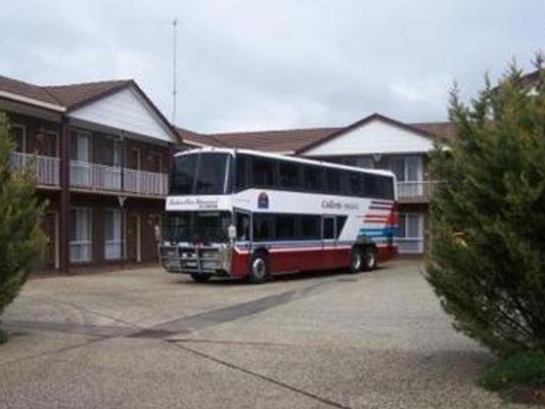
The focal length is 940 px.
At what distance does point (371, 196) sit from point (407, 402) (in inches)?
1033

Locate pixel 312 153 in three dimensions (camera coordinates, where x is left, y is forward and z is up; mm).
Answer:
(-2053, 47891, 2629)

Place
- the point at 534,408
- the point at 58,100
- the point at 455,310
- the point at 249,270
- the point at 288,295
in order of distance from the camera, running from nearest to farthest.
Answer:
the point at 534,408 < the point at 455,310 < the point at 288,295 < the point at 249,270 < the point at 58,100

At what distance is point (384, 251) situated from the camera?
36361 mm

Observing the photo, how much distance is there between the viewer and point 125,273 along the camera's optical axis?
106 feet

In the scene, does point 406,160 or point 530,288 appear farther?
point 406,160

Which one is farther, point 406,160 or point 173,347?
point 406,160

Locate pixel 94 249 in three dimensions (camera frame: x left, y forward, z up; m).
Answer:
(7.15, 37.53, -1.83)

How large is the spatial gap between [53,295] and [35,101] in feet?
30.8

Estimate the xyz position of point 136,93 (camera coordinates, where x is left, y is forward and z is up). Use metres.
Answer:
(5.50, 37.83, 4.49)

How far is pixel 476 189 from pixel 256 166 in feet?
59.7

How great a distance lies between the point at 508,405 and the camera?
8.60 meters

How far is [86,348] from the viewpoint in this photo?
42.7 ft

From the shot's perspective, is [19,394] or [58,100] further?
[58,100]

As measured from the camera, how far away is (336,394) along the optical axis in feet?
30.8

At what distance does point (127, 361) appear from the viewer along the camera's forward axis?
11.8m

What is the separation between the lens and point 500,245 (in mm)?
9369

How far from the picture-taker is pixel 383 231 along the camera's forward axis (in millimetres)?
36175

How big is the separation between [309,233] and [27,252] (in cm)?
1770

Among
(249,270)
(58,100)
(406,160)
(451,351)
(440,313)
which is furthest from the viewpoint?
(406,160)

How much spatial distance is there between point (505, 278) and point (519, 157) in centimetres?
126

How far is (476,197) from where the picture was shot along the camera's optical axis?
9635 mm

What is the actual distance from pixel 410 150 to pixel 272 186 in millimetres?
19062
